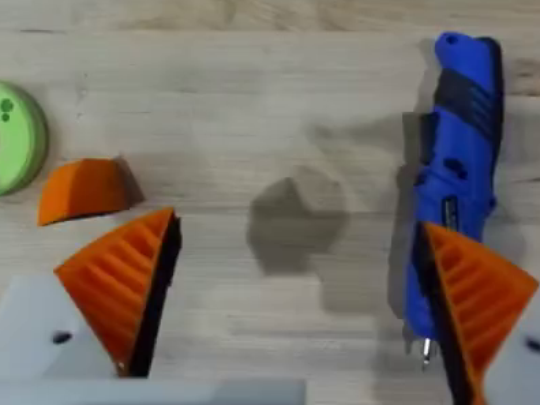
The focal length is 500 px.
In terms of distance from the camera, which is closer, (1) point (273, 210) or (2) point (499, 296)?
(2) point (499, 296)

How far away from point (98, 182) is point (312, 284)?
0.555 feet

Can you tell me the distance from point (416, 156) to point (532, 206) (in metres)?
0.09

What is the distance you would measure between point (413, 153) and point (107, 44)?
0.802ft

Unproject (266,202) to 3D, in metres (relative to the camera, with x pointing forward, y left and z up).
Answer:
(0.375, 0.002, 0.000)

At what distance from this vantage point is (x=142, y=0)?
376 mm

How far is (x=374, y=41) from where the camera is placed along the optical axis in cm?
35.7

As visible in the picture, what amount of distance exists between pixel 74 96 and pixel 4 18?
81 mm

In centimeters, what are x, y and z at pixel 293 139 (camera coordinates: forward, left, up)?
(36.9, -1.8, 4.7)

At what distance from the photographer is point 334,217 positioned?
0.37 meters

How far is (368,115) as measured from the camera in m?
0.36

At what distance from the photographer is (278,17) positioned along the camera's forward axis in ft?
1.20

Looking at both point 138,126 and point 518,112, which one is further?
point 138,126

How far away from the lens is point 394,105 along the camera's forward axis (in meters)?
0.36

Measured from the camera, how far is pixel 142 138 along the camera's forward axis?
38.4cm

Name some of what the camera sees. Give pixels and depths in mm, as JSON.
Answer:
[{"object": "blue screwdriver", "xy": [457, 153], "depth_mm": 318}]

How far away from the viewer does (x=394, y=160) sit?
1.184 ft
